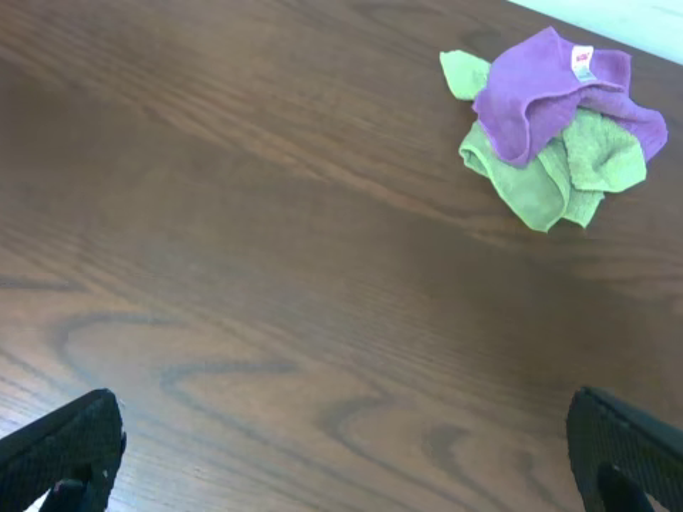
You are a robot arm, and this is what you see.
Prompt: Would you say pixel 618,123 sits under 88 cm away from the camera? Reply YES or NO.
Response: YES

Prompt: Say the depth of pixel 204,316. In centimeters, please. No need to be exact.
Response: 40 cm

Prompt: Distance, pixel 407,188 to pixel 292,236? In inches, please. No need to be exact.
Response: 5 in

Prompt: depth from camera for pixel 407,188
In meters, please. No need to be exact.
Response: 0.47 m

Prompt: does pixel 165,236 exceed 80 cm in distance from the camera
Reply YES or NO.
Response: NO

